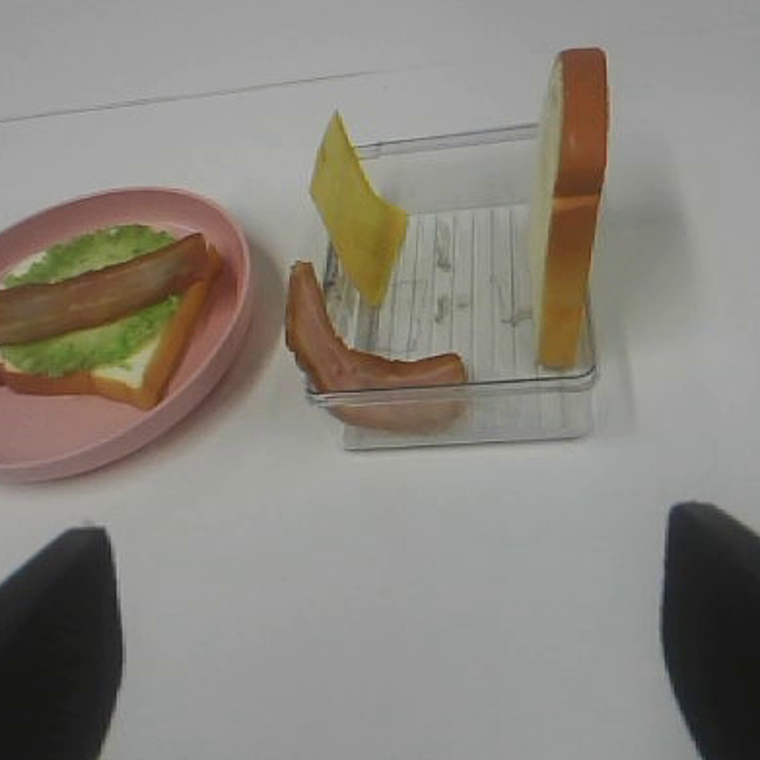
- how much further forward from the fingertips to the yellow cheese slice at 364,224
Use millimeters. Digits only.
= 429
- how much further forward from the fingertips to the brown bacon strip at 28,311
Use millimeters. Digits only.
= 397
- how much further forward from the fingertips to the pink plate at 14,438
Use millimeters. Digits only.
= 356
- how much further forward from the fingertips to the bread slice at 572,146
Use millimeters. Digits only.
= 299
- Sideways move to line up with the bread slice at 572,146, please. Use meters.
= 0.088 to the right
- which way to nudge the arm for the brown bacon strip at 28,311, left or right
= left
